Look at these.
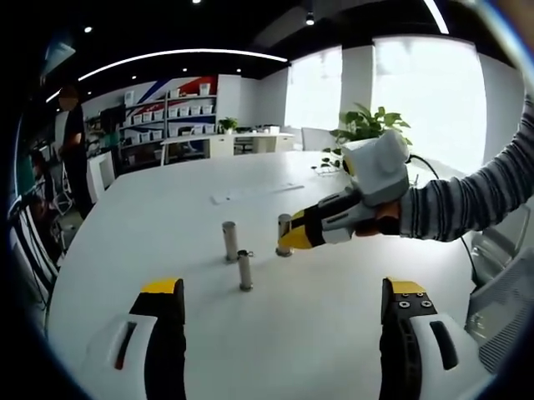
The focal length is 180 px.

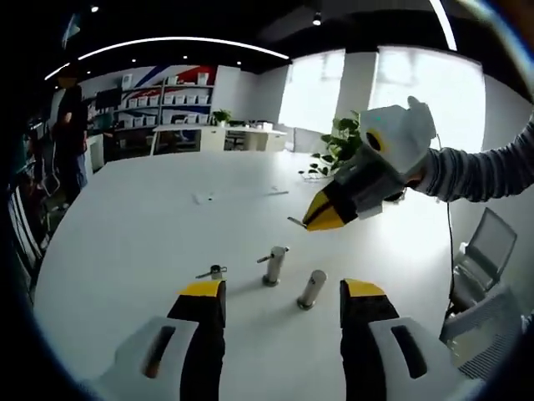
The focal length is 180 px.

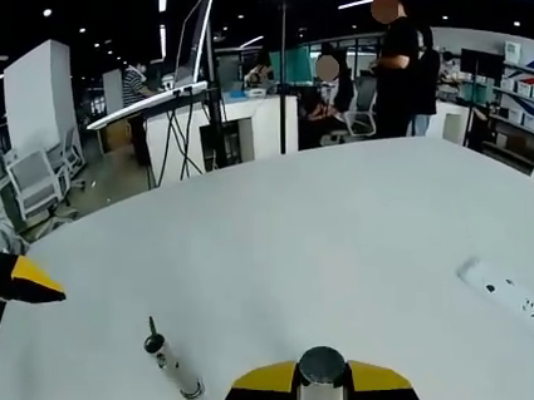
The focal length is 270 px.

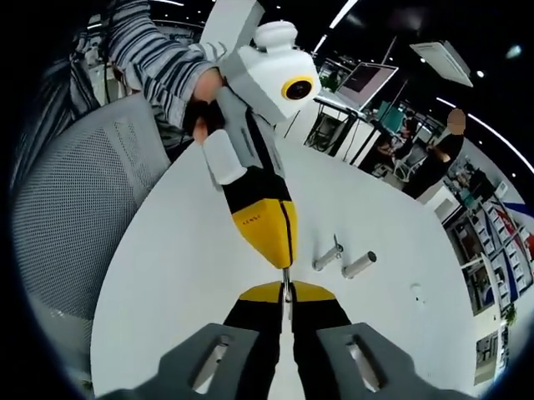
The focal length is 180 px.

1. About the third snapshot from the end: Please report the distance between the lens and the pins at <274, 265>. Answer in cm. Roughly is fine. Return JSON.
{"estimate_cm": 23}
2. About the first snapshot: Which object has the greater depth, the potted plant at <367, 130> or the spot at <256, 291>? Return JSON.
{"estimate": "potted plant at <367, 130>"}
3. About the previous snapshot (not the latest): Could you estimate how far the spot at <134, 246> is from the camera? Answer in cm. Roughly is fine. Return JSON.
{"estimate_cm": 32}
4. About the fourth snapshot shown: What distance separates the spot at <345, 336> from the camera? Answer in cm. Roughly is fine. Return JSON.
{"estimate_cm": 5}
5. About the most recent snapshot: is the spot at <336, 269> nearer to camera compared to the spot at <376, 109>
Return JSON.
{"estimate": true}
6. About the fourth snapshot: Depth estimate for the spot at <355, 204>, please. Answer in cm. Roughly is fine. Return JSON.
{"estimate_cm": 43}
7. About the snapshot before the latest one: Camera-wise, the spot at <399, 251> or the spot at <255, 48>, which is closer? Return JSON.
{"estimate": "spot at <399, 251>"}
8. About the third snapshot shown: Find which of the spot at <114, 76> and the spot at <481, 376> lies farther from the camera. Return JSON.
{"estimate": "spot at <114, 76>"}
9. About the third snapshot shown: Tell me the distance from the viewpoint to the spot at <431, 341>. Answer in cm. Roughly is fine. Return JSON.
{"estimate_cm": 16}
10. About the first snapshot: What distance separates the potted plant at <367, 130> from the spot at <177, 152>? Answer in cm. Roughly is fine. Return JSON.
{"estimate_cm": 460}
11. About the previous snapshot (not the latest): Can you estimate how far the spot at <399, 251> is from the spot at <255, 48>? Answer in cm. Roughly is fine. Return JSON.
{"estimate_cm": 463}
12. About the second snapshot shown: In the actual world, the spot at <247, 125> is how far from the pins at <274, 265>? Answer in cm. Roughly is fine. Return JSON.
{"estimate_cm": 396}
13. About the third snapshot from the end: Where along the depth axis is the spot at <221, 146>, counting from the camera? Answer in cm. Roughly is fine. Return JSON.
{"estimate_cm": 279}
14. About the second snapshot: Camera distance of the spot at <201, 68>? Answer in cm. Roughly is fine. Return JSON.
{"estimate_cm": 381}
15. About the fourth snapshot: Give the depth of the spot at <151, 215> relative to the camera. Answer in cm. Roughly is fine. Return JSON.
{"estimate_cm": 22}
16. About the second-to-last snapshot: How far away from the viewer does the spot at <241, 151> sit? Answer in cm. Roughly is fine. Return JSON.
{"estimate_cm": 227}
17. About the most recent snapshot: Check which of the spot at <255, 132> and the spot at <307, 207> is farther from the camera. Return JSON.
{"estimate": "spot at <307, 207>"}
